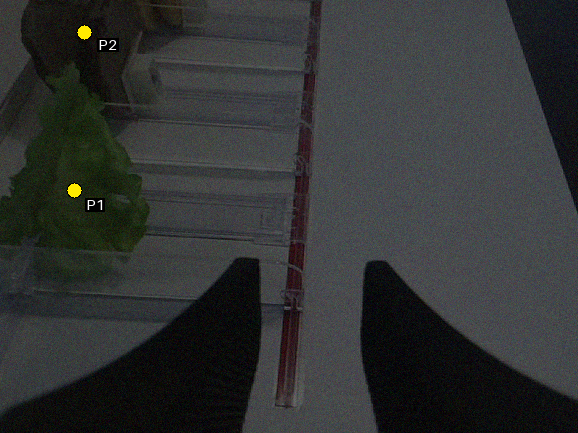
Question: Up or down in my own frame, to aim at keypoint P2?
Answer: Up

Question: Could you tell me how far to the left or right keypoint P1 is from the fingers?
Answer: Left 0.136 m

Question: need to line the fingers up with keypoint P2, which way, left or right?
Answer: Left

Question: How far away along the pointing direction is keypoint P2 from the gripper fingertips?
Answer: Roughly 0.227 m

